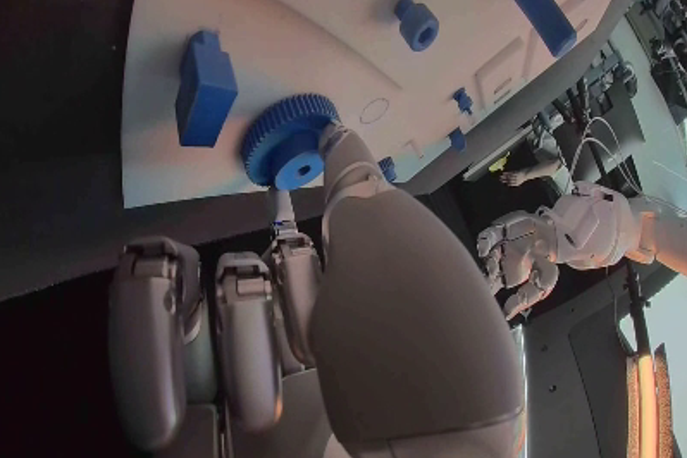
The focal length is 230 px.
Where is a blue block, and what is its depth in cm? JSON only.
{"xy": [204, 85], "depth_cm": 5.0}
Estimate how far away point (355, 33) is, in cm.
8.0
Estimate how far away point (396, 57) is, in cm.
10.4
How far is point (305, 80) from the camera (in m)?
0.102
